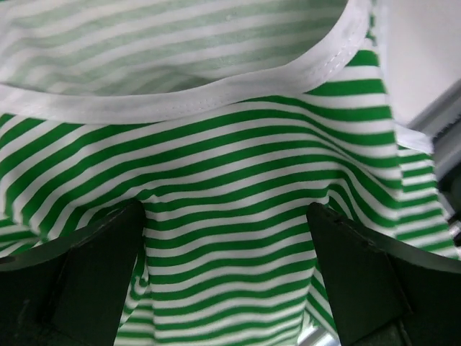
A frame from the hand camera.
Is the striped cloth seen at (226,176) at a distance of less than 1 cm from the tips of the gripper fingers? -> no
